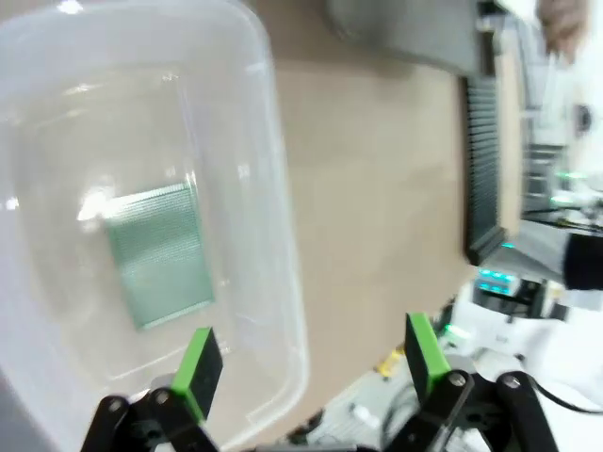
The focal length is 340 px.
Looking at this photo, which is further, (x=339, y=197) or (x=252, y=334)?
(x=339, y=197)

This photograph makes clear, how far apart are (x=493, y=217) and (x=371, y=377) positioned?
0.48m

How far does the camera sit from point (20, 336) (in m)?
0.21

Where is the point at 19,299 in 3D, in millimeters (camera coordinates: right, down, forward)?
(-233, 57, 209)

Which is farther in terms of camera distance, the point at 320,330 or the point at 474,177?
the point at 474,177

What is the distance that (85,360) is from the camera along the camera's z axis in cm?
25.1

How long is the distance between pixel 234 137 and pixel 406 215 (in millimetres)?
335

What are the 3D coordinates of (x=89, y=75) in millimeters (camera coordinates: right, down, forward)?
(-172, -125, 218)

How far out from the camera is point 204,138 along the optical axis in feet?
0.97

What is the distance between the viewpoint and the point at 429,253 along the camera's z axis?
0.58 metres

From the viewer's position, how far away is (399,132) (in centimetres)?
46.8

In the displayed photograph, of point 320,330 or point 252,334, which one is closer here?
point 252,334

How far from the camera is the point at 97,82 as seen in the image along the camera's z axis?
0.737 feet

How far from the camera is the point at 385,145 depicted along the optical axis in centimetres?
45.5

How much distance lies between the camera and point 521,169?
2.815 ft

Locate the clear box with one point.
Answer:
(283, 236)

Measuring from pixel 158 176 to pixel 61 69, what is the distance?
0.13m

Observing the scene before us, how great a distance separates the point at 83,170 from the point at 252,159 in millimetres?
140
